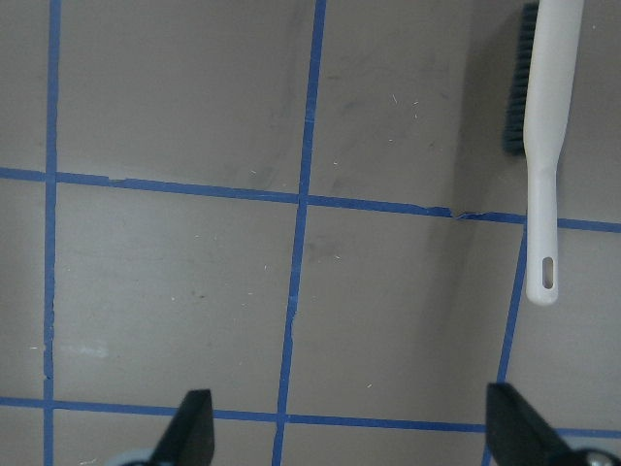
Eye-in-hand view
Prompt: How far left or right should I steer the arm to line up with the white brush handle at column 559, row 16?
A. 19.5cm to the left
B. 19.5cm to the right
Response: B.

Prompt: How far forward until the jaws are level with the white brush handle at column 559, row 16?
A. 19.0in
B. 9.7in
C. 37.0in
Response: B.

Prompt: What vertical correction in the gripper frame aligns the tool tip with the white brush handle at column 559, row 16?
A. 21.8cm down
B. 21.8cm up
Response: B.

